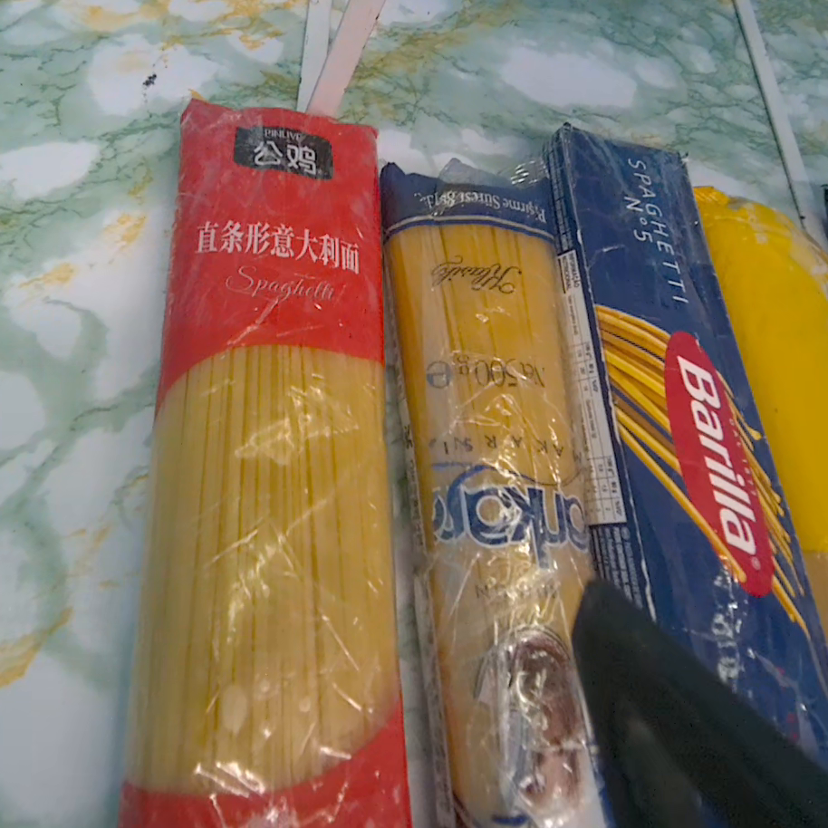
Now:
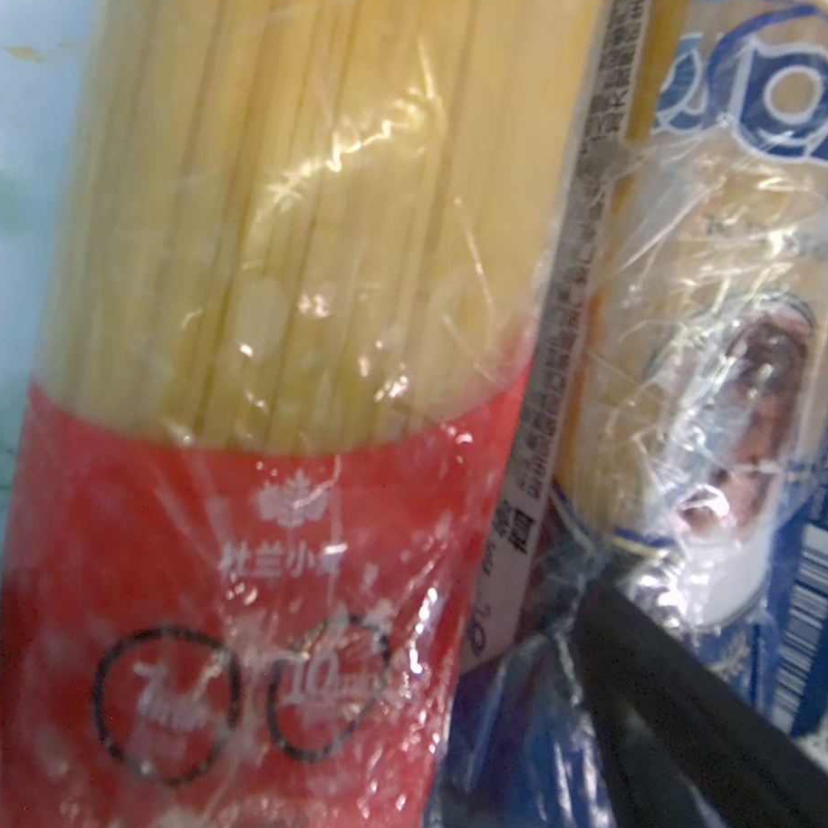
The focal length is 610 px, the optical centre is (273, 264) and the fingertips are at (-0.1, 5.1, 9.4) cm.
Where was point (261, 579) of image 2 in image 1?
out of view
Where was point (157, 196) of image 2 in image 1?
[178, 651]
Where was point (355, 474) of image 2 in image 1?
[304, 801]
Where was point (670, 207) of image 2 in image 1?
[455, 585]
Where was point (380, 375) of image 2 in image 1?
[305, 729]
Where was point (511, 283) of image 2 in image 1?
[368, 655]
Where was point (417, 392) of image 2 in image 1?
[327, 737]
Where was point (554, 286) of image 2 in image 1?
[420, 648]
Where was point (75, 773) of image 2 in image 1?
out of view
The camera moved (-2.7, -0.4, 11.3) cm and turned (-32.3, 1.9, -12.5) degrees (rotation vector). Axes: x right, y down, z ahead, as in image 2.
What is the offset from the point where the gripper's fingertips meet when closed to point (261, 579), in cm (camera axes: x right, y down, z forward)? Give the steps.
Match in image 1: out of view, so can't triangulate
Depth ≈ 8.1 cm
Right of the camera ≈ -0.2 cm
Down from the camera ≈ 4.0 cm
Offset = (right, down, depth) - fingertips = (-0.2, 4.0, 8.1) - (-0.1, 5.1, 9.4) = (-0.1, -1.1, -1.3) cm
Would the fingertips close on that exact spot? maybe
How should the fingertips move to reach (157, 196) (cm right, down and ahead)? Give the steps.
Match in image 1: (178, 651)
Lens distortion: small, but non-square pixels can throw off triangulation
Depth ≈ 7.7 cm
Right of the camera = (x - centre x) × depth / focal length = (157 - 273) × 7.7 / 610 = -1.5 cm
Down from the camera = (y - centre y) × depth / focal length = (196 - 264) × 7.7 / 610 = -0.9 cm
Offset = (right, down, depth) - fingertips = (-1.5, -0.9, 7.7) - (-0.1, 5.1, 9.4) = (-1.4, -6.0, -1.7) cm
Would the fingertips close on that exact spot? no
